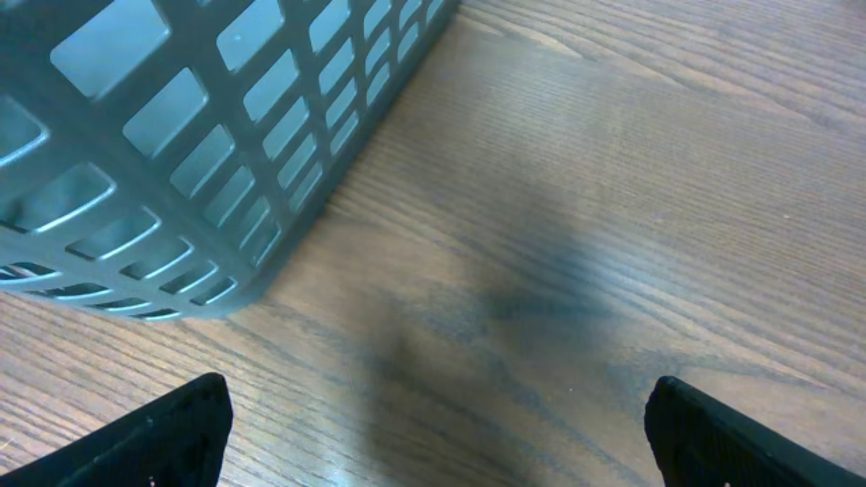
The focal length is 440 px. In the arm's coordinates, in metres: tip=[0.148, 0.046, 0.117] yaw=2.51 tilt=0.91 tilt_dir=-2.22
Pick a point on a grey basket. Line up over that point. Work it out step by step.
Grey basket: at (118, 215)
Where the gripper would land: (427, 431)
Gap right in the image ≈ -0.082 m
Gap up in the image ≈ 0.044 m
Image right, in the arm's axes = (cos(yaw), sin(yaw)) = (cos(2.51), sin(2.51)) = (-0.807, 0.590)
Image up, in the arm's axes = (-sin(yaw), cos(yaw)) = (-0.590, -0.807)
Move = gap right × image right + gap up × image up = -0.082 × (-0.807, 0.590) + 0.044 × (-0.590, -0.807) = (0.040, -0.084) m
New position = tip + move = (0.148, 0.046) + (0.040, -0.084) = (0.188, -0.038) m
Length of the move = √(0.040² + (-0.084)²) = 0.093 m
Lined up before the move (within 0.02 m)? 0.093 ≥ 0.02, so no
